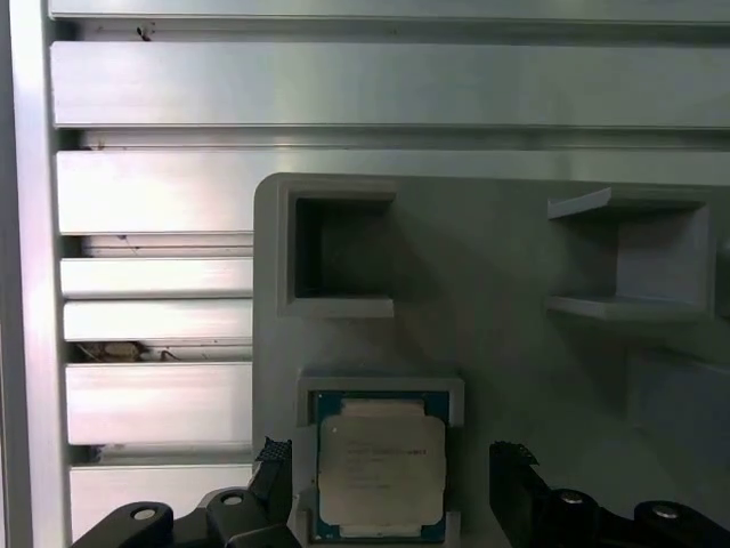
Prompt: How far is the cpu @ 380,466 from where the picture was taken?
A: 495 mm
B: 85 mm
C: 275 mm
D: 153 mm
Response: D

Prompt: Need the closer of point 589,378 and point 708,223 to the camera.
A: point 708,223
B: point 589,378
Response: A

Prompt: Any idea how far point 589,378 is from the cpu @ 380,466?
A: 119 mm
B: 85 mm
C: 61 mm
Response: B

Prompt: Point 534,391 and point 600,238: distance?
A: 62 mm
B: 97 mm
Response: A

